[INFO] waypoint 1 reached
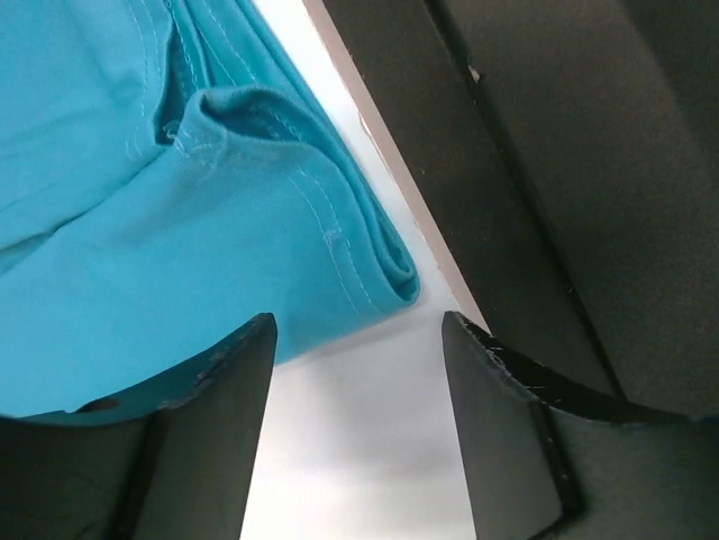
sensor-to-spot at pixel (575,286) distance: 137 mm.
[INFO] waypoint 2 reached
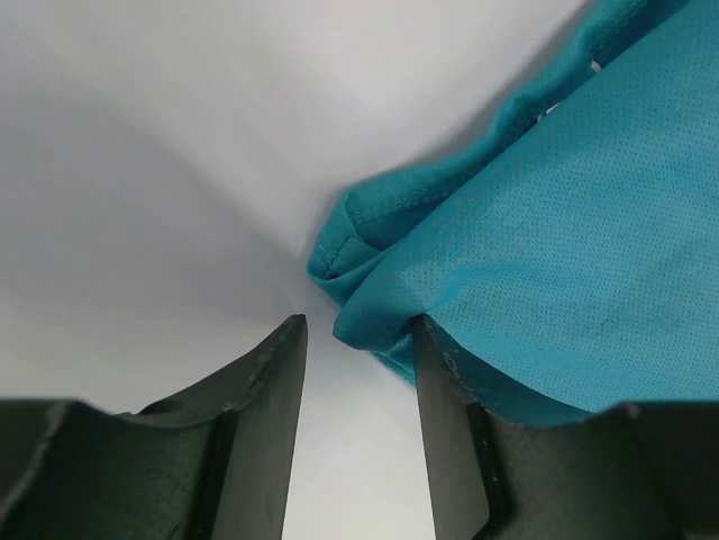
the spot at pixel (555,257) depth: 142 mm.
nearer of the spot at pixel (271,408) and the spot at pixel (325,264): The spot at pixel (271,408).
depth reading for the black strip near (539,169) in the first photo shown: 129 mm.
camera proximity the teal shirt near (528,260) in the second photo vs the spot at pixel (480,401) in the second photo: The spot at pixel (480,401) in the second photo.
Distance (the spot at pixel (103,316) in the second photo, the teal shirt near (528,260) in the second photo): 140 mm.
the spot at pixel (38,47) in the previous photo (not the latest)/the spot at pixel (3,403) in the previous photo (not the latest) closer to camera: The spot at pixel (38,47) in the previous photo (not the latest).
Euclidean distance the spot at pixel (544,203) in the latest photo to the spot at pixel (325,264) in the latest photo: 71 mm.
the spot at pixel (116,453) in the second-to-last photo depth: 54 mm.
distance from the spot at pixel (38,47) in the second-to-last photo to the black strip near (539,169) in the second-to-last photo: 196 mm.
